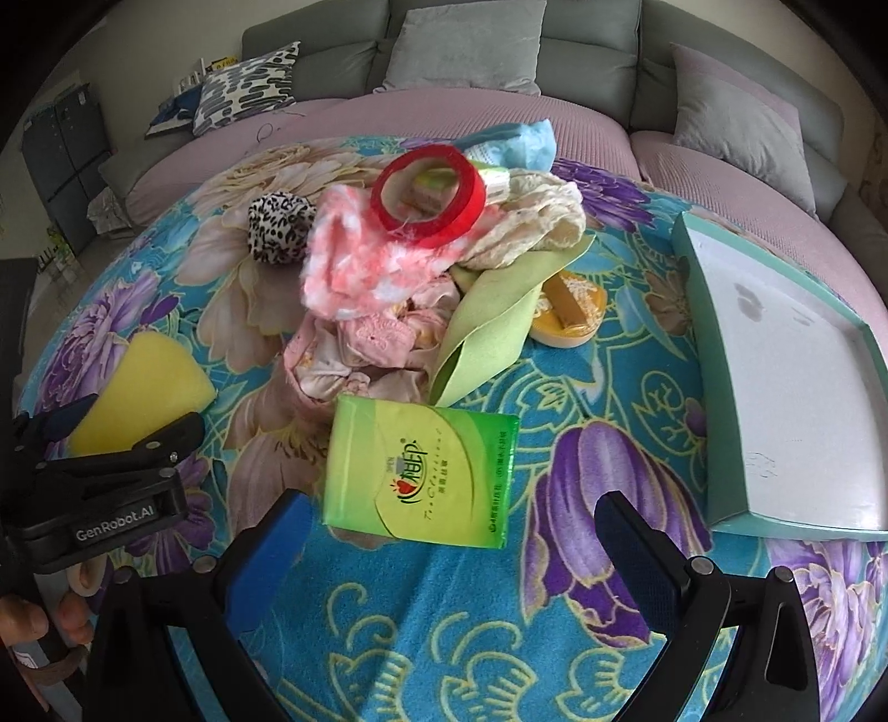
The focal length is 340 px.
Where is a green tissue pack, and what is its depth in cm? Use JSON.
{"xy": [421, 472], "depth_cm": 10.7}
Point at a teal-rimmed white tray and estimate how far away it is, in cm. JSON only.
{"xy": [716, 355], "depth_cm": 13.3}
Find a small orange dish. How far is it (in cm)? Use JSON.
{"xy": [571, 310], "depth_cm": 15.1}
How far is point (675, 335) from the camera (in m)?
0.167
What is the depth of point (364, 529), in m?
0.105
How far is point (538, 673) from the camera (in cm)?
9.1
